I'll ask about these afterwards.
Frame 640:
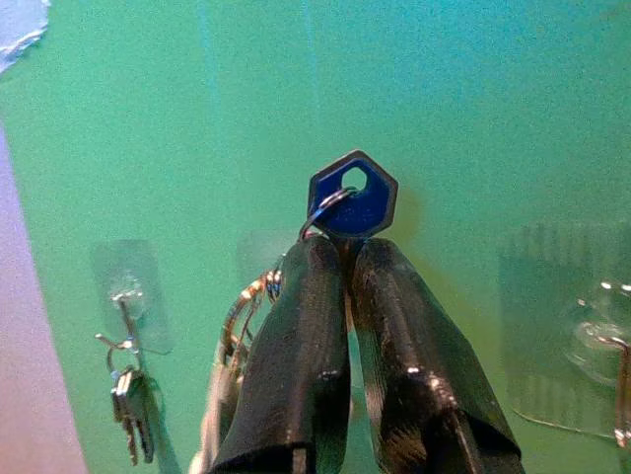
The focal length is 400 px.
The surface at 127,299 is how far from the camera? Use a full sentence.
From the lens, the surface at 127,299 is about 19.6 cm away.
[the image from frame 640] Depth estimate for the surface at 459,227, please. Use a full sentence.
In camera coordinates, the surface at 459,227 has a depth of 10.6 cm.
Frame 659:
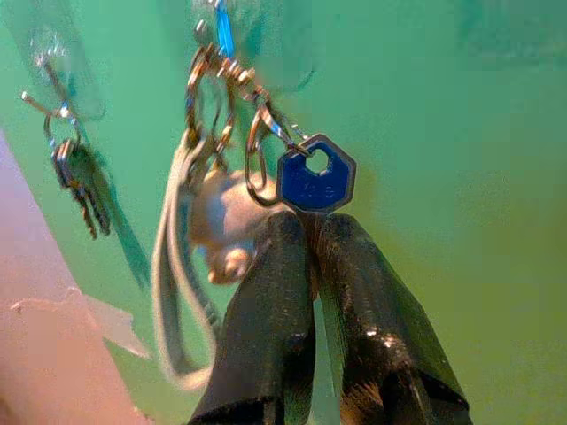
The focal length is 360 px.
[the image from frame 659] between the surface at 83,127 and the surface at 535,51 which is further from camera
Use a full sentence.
Between the surface at 83,127 and the surface at 535,51, the more distant from the lens is the surface at 83,127.
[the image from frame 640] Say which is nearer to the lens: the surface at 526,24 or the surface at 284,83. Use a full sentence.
Of the surface at 526,24 and the surface at 284,83, the shallower in depth is the surface at 526,24.
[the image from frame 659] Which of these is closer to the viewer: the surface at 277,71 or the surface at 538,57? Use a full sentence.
For the surface at 277,71 versus the surface at 538,57, closer to the camera is the surface at 538,57.
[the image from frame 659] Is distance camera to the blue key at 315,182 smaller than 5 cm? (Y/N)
N
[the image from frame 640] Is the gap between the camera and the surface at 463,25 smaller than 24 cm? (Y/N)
Y
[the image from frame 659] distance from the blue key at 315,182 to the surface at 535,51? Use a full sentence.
As the crow flies, the blue key at 315,182 to the surface at 535,51 is 5.7 cm.
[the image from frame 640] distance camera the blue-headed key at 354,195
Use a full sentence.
From the lens, the blue-headed key at 354,195 is about 9.8 cm away.
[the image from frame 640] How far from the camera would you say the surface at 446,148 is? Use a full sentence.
The surface at 446,148 lies at roughly 10.3 cm from the camera.
